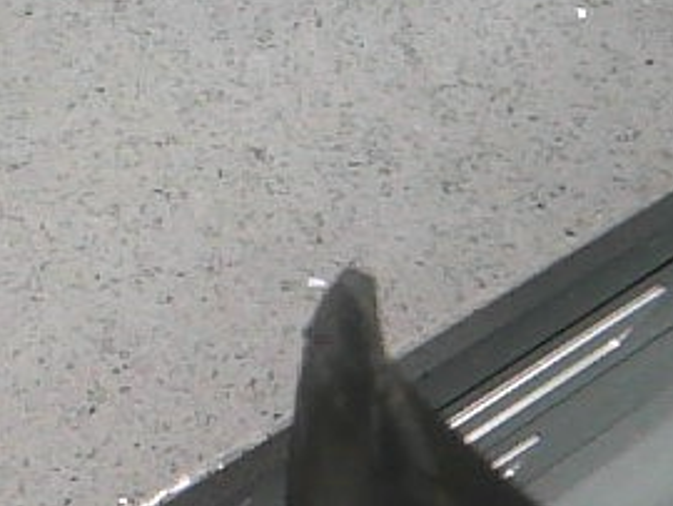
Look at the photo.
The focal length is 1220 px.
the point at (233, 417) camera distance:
34.1 centimetres.
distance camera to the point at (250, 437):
33.9 centimetres.
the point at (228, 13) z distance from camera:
40.4 centimetres.
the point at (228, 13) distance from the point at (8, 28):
7.4 centimetres.
